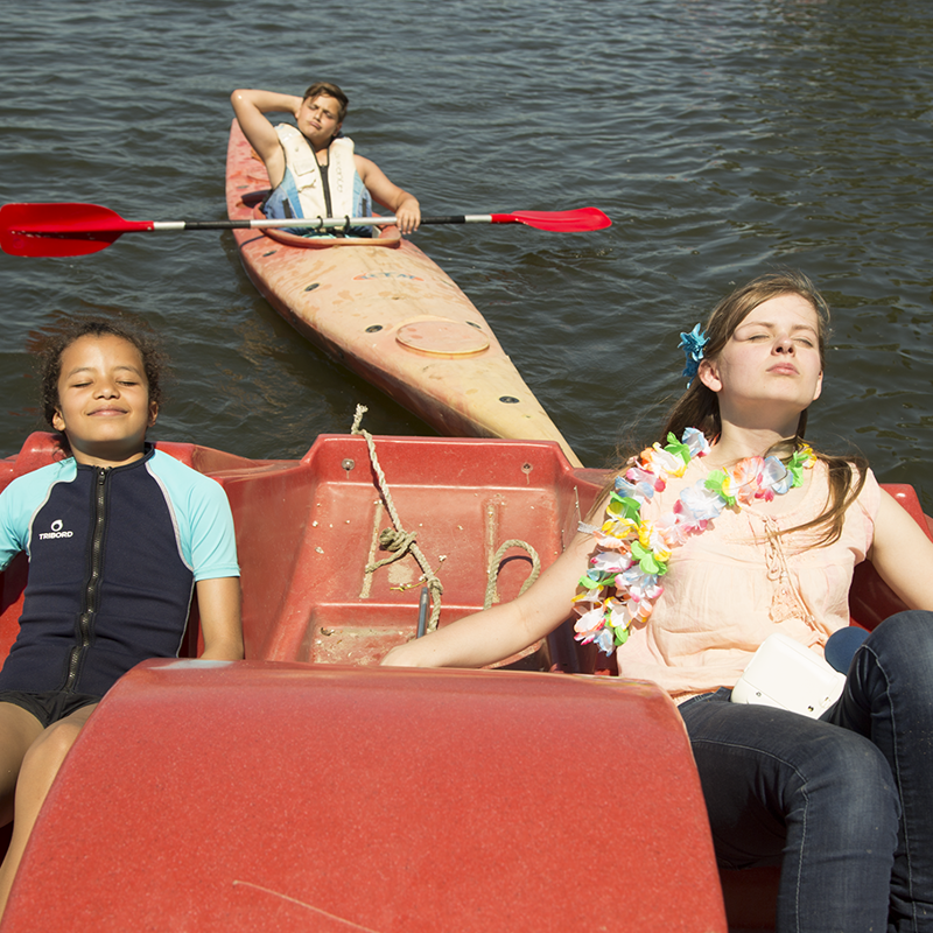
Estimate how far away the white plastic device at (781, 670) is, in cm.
162.5
